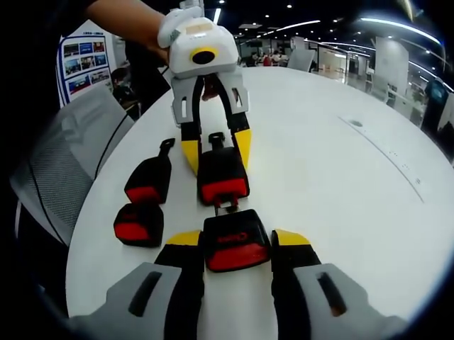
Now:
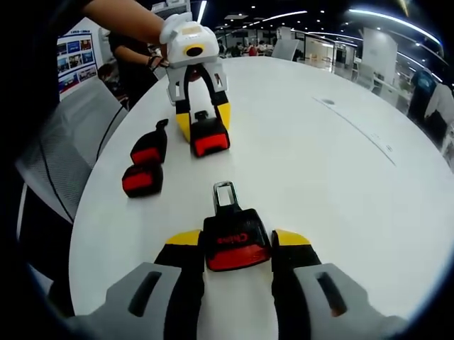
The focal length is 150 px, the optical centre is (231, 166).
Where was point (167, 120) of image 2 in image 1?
[173, 141]
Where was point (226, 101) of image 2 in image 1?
[246, 127]
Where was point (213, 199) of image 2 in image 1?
hidden
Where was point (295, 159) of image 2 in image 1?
[327, 209]
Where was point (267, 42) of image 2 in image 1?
[281, 52]
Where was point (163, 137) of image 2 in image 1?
[166, 168]
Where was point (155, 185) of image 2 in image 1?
[152, 239]
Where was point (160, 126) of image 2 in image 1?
[165, 148]
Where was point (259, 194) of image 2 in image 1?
hidden
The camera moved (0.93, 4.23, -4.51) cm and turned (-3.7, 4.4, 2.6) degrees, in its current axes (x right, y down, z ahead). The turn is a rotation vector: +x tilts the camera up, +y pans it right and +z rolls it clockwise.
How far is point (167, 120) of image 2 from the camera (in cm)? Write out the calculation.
Same point in image 1: (173, 141)
Lens distortion: too large to triangulate
Depth by eye ~ 30.5 cm
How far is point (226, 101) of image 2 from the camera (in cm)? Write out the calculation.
Same point in image 1: (246, 127)
Lens distortion: too large to triangulate
Depth by eye ~ 22.6 cm
